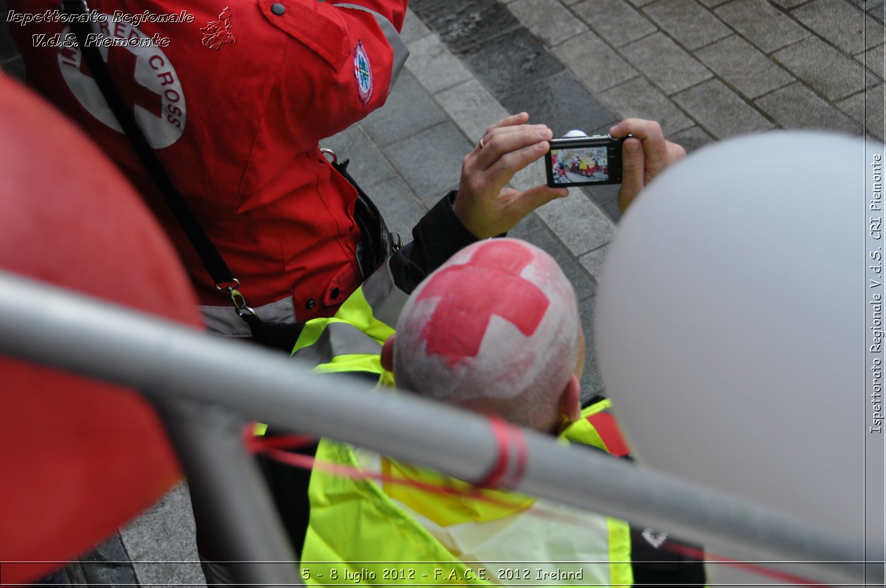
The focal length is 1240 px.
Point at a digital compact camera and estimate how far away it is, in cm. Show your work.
Pixel: (584, 161)
Edges: (545, 166), (620, 157)
Apparent size = √((620 - 545)² + (166 - 157)²) = 76 px
Actual size ≈ 9.5 cm
Depth = focal length · actual size / apparent size = 1240 · 9.5 / 76 = 155.0 cm
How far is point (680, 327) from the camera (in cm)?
97.3
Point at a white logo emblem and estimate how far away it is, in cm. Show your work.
Pixel: (131, 82)
Edges: (66, 29), (183, 126)
Apparent size = √((183 - 66)² + (126 - 29)²) = 152 px
Actual size ≈ 16.9 cm
Depth = focal length · actual size / apparent size = 1240 · 16.9 / 152 = 137.9 cm
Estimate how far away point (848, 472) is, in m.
0.948
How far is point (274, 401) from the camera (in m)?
0.781
